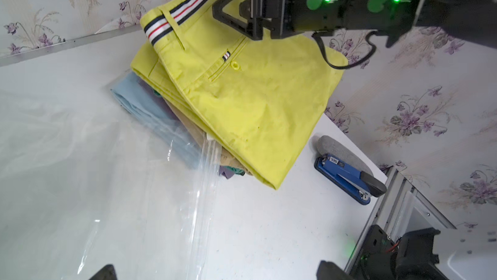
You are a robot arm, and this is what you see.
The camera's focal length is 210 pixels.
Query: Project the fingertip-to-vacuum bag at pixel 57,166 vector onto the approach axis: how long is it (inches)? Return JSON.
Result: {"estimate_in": 9.1}
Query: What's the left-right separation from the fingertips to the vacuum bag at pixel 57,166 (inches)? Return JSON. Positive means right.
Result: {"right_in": -10.5}
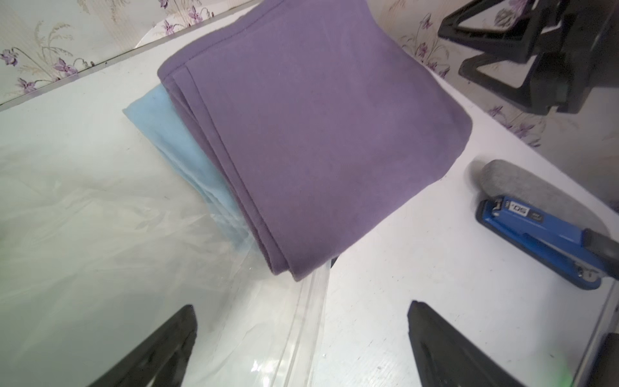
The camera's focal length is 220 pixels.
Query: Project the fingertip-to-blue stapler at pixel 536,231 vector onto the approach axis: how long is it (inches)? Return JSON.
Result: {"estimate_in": 6.0}
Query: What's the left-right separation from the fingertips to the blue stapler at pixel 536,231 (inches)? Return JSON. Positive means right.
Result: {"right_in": 11.1}
